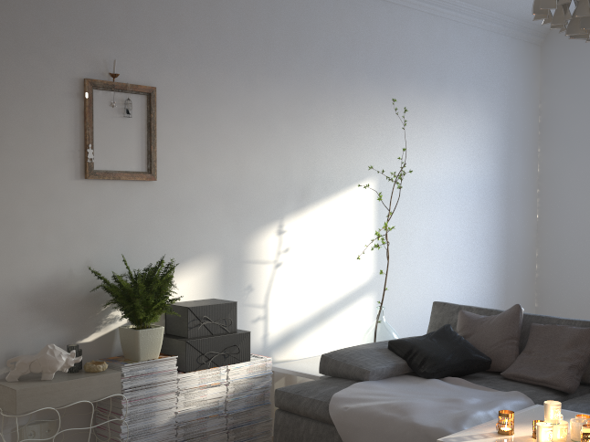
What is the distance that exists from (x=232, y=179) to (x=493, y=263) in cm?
276

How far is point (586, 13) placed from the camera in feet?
5.70

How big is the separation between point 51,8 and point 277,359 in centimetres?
227

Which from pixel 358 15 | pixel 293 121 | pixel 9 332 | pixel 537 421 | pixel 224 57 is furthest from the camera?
pixel 358 15

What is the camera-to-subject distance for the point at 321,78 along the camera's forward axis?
4965mm

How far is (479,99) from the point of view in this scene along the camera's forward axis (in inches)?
243

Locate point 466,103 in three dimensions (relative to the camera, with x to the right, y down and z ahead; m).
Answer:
(1.28, -0.88, 6.05)

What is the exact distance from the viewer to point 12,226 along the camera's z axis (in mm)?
3616

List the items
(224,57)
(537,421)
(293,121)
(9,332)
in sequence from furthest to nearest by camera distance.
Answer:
(293,121)
(224,57)
(9,332)
(537,421)

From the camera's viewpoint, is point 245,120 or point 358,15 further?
point 358,15

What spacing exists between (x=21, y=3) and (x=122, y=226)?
1.11 meters

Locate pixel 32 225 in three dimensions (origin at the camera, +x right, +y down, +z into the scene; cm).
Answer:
(-118, 2, 368)

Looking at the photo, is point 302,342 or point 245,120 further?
point 302,342

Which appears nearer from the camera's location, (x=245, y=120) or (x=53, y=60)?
(x=53, y=60)

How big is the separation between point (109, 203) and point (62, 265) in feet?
1.25

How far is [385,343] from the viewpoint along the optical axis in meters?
4.43

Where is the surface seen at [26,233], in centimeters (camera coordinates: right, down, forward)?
(-120, 6, 366)

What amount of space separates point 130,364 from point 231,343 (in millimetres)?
619

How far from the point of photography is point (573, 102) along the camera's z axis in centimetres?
660

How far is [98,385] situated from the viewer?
11.7 ft

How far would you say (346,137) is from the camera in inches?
202

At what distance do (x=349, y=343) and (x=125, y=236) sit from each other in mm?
1814

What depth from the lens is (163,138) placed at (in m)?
4.16
